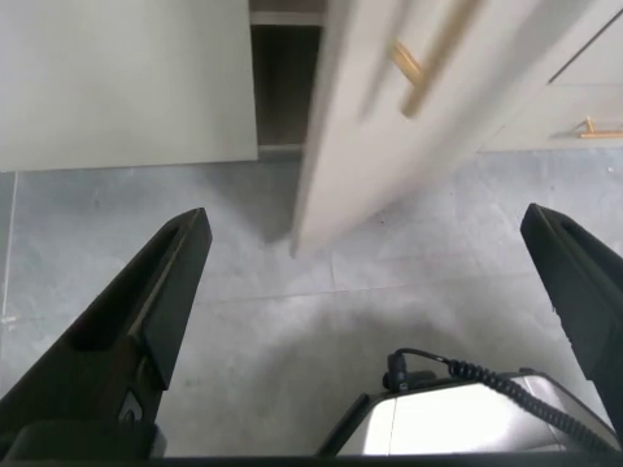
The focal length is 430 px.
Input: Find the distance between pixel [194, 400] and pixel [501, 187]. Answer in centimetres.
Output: 76.1
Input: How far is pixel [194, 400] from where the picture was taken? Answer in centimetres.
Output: 72.2
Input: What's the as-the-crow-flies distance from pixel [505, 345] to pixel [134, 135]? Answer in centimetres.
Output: 76.0
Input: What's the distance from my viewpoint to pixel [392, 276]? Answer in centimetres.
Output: 80.8
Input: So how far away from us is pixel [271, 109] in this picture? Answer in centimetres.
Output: 73.1
